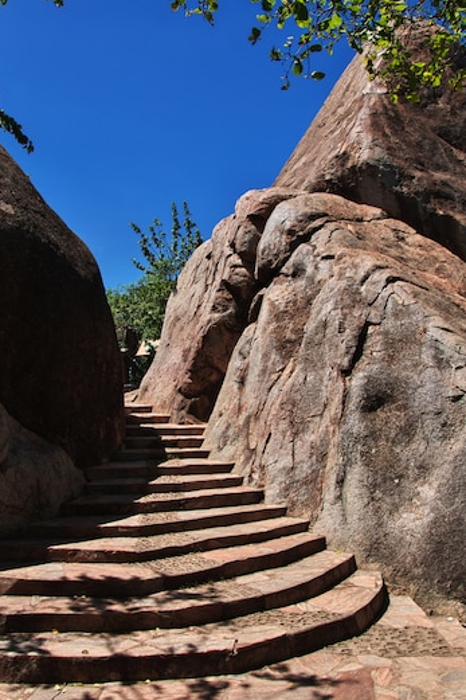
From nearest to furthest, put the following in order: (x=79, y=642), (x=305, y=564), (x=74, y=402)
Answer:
(x=79, y=642) → (x=305, y=564) → (x=74, y=402)

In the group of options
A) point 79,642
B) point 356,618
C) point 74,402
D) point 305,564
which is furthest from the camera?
point 74,402

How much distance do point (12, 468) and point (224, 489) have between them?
2.85m

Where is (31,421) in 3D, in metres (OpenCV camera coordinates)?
(-2.39, 0.84, 6.95)

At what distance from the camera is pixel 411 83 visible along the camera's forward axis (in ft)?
26.2

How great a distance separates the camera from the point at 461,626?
5809 millimetres

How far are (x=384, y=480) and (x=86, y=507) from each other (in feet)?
11.3

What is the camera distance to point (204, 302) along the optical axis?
39.9 feet

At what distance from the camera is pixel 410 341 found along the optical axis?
7137 millimetres

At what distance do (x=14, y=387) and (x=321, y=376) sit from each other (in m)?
3.89

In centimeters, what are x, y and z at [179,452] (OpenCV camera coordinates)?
(-84, 160, 924)

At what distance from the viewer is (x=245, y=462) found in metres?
8.62

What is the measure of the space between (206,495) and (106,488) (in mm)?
1259

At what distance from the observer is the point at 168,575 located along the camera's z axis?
5.39m

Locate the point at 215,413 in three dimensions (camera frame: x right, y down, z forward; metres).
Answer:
(-0.30, 1.09, 10.18)

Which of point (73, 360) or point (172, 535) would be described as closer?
point (172, 535)

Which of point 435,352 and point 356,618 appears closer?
point 356,618

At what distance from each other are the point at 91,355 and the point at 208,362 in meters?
3.63

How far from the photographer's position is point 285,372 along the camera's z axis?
28.1ft

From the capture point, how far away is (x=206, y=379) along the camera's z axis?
11420mm

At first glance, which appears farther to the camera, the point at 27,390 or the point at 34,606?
the point at 27,390

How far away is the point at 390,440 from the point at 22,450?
13.8ft

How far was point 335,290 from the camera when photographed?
8.13 m
